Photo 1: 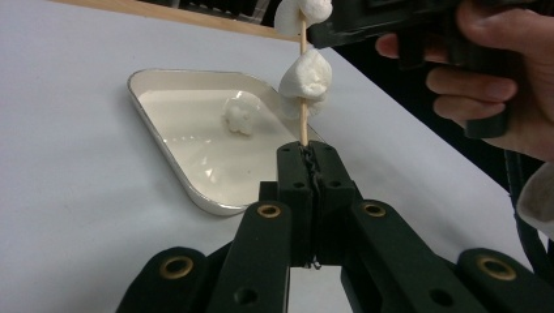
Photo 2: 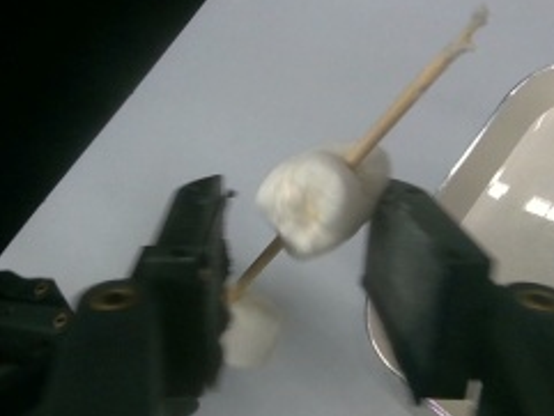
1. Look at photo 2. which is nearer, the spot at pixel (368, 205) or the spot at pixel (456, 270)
the spot at pixel (456, 270)
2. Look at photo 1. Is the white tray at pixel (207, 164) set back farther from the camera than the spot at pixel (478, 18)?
yes
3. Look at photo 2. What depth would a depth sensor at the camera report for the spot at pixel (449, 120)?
0.254 m
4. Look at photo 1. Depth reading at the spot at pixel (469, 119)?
0.198 m
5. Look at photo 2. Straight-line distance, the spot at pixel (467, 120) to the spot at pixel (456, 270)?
0.192 m
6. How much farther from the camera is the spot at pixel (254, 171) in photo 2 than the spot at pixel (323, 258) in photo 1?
0.231 m
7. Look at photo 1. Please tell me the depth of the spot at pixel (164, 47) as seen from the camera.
0.313 m
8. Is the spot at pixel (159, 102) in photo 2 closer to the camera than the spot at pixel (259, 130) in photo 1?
no
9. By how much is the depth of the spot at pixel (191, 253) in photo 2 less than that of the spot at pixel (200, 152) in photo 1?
0.138 m
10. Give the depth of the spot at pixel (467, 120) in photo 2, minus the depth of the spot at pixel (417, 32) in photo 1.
0.055 m
